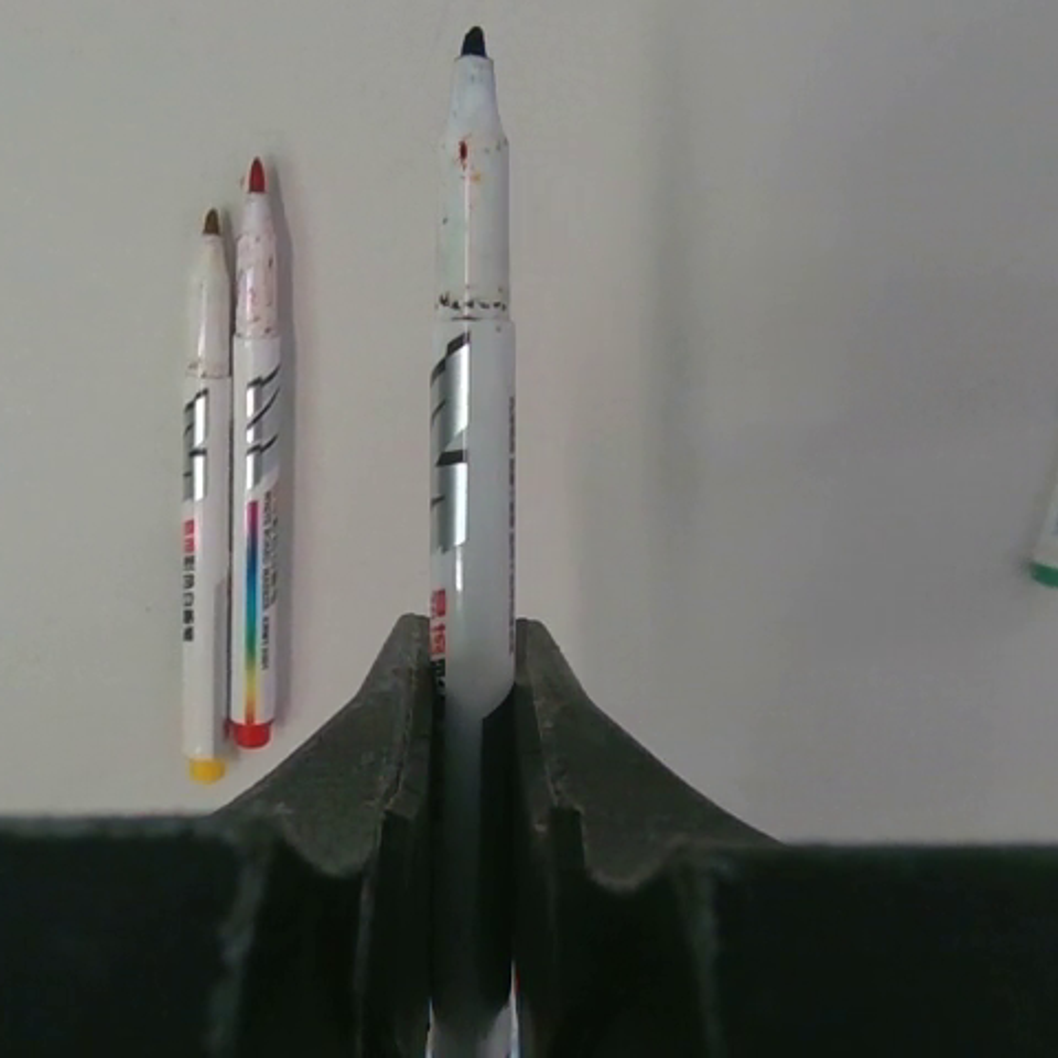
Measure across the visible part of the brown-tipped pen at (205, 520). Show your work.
Real size ≈ 13.3 cm
Edge pixels: (204, 221), (206, 781)
Size in the image = √((206 − 204)² + (781 − 221)²) = 560 px
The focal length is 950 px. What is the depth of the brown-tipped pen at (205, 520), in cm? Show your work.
Distance from the camera = focal length × real size ÷ size in the image = 950 × 13.3 ÷ 560 = 22.6 cm
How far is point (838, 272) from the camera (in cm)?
24.0
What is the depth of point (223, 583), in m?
0.22
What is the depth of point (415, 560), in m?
0.24
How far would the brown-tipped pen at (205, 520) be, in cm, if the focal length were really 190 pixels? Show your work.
Distance from the camera = focal length × real size ÷ size in the image = 190 × 13.3 ÷ 560 = 4.5 cm
